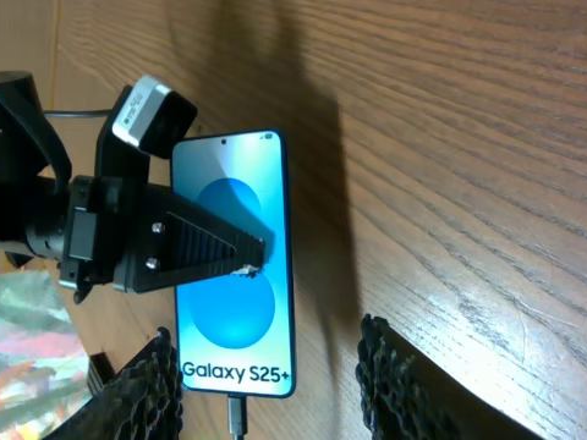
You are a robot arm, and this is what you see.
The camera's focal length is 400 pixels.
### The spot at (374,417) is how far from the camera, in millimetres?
72 millimetres.

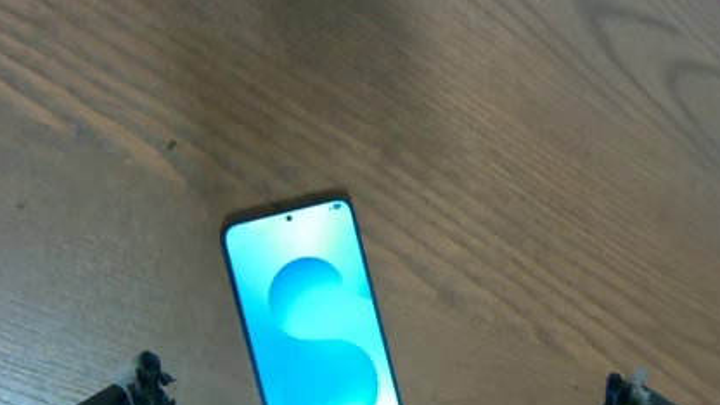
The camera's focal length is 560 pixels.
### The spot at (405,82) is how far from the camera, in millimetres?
352 millimetres.

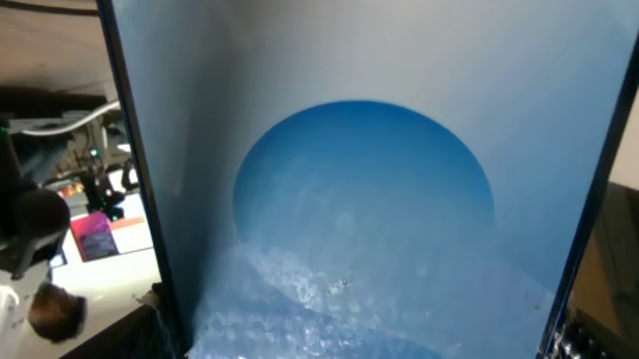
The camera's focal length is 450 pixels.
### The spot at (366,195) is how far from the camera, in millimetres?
73 millimetres.

